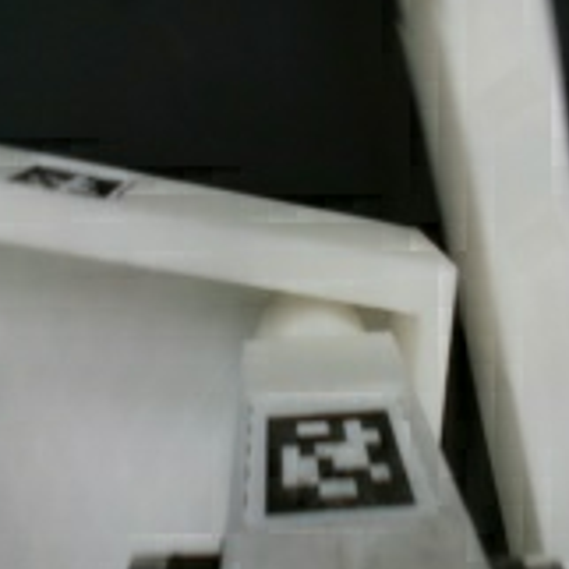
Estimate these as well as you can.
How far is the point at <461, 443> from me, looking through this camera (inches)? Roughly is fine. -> 6 inches
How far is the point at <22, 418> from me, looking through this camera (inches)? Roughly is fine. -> 5 inches
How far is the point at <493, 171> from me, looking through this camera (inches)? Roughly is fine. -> 5 inches
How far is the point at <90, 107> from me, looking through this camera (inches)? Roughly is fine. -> 6 inches
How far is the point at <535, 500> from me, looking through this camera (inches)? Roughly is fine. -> 5 inches
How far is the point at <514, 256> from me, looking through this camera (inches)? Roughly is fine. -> 5 inches
